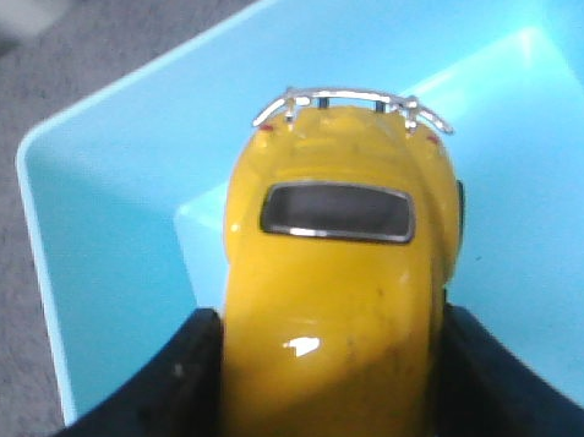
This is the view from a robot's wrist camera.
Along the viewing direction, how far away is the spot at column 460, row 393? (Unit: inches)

3.3

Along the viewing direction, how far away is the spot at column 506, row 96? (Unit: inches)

11.1

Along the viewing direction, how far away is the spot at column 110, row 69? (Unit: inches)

15.2

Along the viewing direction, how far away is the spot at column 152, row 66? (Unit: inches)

9.4

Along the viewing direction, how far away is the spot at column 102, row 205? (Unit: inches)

10.8

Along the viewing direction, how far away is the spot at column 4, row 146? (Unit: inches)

15.8

